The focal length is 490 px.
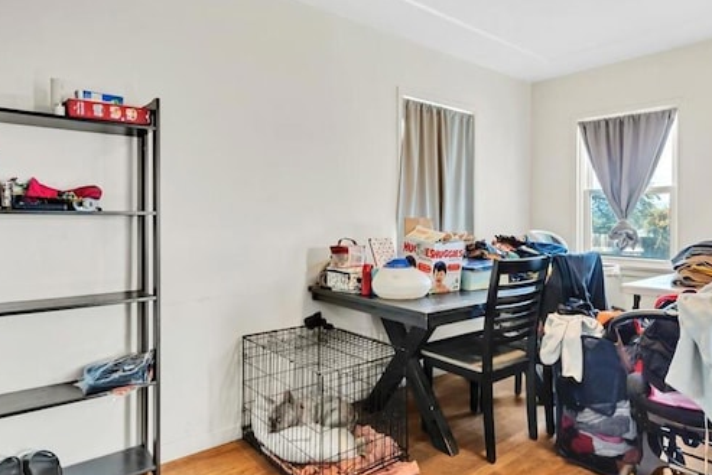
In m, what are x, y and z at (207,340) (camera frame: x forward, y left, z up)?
(2.54, 0.74, -0.52)

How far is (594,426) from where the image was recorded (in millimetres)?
2242

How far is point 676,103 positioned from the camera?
11.0ft

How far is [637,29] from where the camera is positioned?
10.1ft

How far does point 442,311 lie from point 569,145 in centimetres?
257

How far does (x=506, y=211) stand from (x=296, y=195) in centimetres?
208

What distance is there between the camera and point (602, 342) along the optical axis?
2.21 meters

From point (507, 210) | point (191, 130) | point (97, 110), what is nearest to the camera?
point (97, 110)

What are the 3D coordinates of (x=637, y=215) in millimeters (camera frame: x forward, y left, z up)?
(3681, -2203, 169)

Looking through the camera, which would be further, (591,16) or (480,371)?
(591,16)

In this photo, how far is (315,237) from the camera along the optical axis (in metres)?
2.92

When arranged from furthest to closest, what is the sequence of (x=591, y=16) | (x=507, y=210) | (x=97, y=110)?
(x=507, y=210), (x=591, y=16), (x=97, y=110)

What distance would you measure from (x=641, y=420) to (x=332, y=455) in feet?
4.30

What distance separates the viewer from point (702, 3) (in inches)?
105

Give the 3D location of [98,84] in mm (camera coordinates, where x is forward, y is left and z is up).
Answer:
(2242, 1119, 671)

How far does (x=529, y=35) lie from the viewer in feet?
10.6

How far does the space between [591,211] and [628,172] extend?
0.47 meters

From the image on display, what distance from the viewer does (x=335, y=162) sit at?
3.01 m

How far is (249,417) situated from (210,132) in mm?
1506

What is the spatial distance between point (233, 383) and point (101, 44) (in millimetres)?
1727

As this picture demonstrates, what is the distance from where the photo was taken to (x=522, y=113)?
4257mm

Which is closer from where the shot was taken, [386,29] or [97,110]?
[97,110]

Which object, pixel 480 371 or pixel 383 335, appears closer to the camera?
pixel 480 371
